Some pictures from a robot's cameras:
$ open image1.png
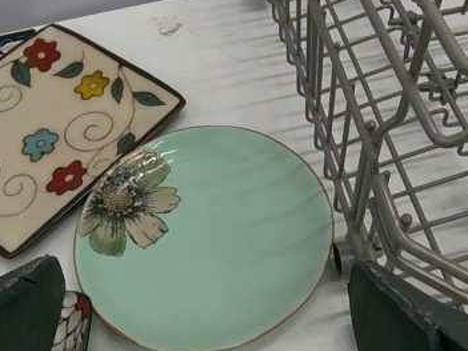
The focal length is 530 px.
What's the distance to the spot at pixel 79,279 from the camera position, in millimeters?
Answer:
approx. 384 mm
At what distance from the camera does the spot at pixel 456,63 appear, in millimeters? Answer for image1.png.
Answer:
approx. 179 mm
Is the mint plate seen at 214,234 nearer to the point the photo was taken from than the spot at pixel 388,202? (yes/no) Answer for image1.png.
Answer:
no
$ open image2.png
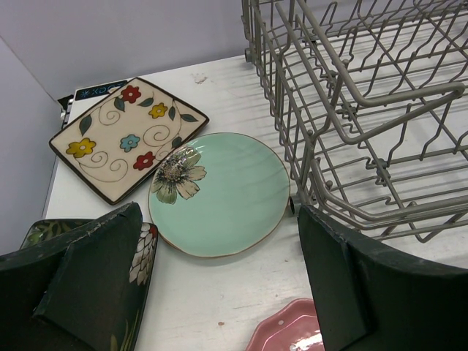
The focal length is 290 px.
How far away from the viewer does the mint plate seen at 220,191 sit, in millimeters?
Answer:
approx. 414 mm
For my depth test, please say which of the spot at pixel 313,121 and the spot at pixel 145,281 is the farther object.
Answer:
the spot at pixel 313,121
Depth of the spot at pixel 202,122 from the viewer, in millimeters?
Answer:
approx. 487 mm
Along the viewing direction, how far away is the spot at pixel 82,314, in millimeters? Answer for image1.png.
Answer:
approx. 361 mm
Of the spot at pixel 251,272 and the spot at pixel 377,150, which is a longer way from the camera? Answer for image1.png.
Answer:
the spot at pixel 251,272
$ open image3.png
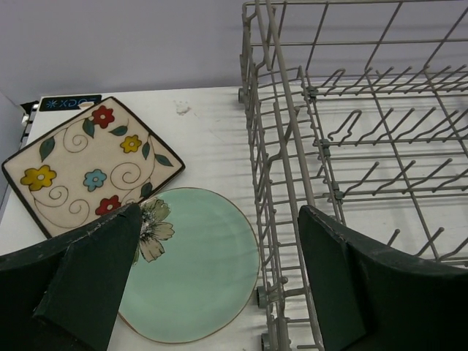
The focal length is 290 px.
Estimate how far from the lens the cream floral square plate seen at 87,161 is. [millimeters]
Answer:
approx. 456 mm
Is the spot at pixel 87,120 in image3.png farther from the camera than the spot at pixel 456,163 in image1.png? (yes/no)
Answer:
yes
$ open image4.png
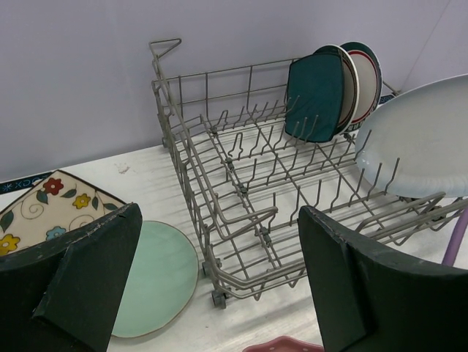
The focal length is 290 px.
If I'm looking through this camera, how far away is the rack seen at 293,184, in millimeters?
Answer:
approx. 631 mm
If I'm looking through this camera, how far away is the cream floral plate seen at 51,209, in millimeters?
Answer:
approx. 568 mm
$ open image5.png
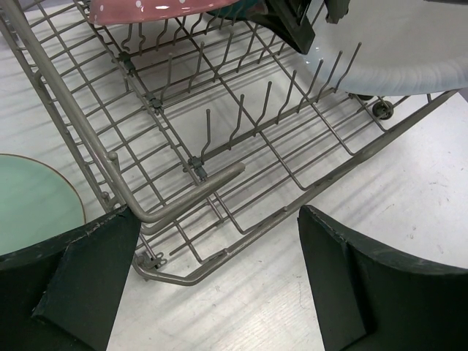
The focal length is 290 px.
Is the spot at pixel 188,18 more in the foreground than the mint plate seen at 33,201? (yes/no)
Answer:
no
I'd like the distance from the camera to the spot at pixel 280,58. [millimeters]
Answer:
approx. 504 mm
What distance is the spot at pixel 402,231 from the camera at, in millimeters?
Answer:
approx. 447 mm
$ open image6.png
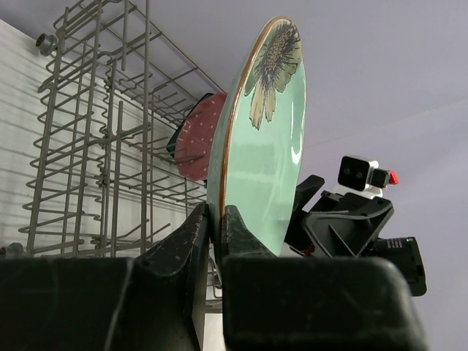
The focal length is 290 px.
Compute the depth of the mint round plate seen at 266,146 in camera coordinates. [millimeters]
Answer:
approx. 202 mm
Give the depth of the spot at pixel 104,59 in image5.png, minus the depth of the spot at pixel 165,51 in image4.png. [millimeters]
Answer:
-144 mm
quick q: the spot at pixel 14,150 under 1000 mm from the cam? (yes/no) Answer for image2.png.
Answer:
yes
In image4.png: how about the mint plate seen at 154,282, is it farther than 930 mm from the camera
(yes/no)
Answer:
no
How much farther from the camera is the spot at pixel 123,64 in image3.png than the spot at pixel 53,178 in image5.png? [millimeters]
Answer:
134 mm
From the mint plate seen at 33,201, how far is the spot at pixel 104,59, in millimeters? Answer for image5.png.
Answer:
approx. 222 mm
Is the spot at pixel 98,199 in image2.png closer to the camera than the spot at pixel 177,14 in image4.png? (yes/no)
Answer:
yes
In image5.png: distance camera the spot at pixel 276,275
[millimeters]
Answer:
approx. 378 mm
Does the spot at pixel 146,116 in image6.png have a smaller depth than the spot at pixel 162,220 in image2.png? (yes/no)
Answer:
yes
